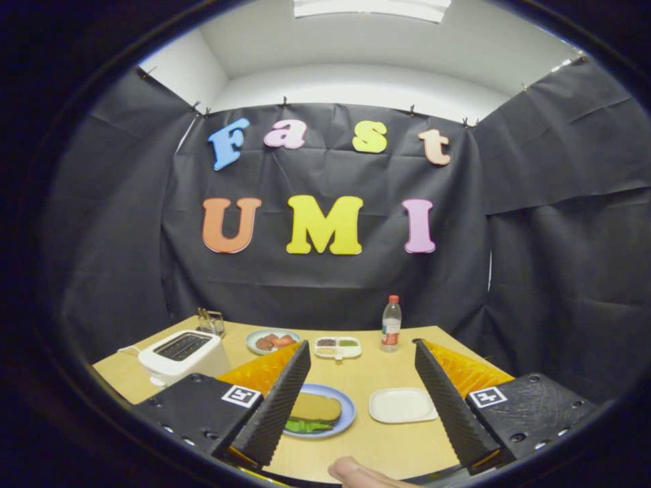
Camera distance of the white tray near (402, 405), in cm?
Approximately 33.0 cm

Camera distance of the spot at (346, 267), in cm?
Approximately 101.5 cm

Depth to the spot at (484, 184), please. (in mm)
Approximately 967 mm

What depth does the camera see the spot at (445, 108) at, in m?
Approximately 1.059 m

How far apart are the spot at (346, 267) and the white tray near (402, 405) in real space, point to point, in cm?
Approximately 74.5 cm

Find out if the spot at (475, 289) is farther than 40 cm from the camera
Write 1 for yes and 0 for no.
1

